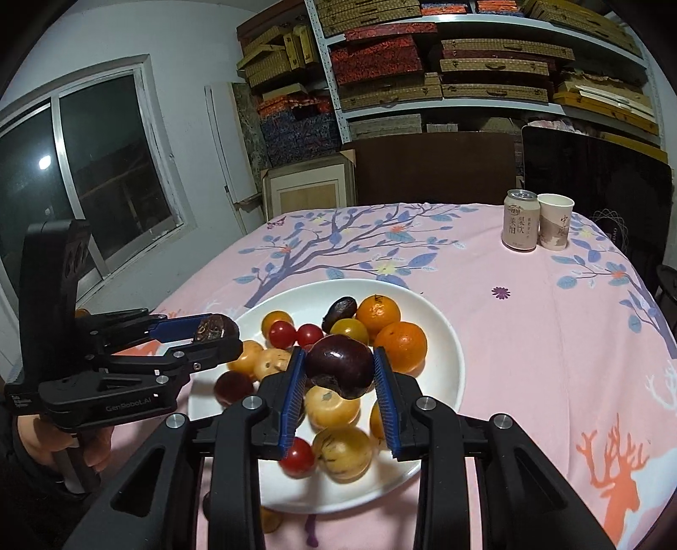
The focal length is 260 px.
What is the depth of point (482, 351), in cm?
22.7
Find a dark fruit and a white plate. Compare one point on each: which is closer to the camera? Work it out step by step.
Dark fruit: pixel (339, 363), depth: about 11.0 cm
White plate: pixel (440, 379), depth: about 19.7 cm
Compare the depths: 11.0 < 19.7
Closer to the camera: dark fruit
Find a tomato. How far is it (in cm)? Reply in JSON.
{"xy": [299, 461], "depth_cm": 15.3}
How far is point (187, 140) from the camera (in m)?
1.11
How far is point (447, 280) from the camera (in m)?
0.34
